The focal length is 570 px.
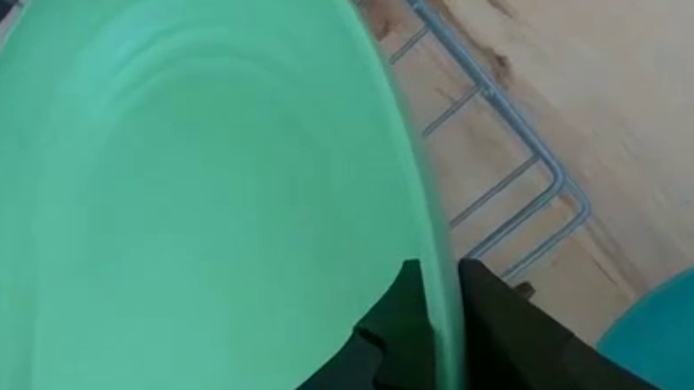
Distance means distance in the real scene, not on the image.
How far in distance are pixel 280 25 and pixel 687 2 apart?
0.327 metres

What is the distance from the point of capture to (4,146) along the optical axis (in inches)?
9.31

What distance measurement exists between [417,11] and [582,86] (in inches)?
5.90

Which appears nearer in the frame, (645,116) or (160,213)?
(160,213)

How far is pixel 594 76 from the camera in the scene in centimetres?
38.6

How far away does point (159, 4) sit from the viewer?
0.631ft

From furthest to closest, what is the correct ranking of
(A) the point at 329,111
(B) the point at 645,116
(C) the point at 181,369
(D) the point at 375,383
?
(B) the point at 645,116 > (C) the point at 181,369 > (A) the point at 329,111 > (D) the point at 375,383

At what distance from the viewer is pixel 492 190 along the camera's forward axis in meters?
0.409

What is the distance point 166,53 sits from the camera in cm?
20.0

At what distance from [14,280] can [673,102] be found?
1.244 feet

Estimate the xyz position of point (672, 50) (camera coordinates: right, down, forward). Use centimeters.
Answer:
(21.5, -9.6, 36.3)

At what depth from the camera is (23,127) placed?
234mm

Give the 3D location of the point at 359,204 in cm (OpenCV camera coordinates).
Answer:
(0.3, 0.2, 14.4)

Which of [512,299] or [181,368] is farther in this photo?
[181,368]

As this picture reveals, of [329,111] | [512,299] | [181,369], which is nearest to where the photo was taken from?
[512,299]

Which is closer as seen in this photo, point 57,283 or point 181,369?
point 181,369

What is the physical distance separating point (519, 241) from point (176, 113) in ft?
0.891

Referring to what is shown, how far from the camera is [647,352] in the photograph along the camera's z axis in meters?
0.293

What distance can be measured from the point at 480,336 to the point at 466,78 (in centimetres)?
38.3

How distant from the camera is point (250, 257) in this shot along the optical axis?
17.7 centimetres

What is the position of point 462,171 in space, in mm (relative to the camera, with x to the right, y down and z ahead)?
(88, -18, 425)

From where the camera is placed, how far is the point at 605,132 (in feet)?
1.233

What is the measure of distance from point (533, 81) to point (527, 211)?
3.81 inches
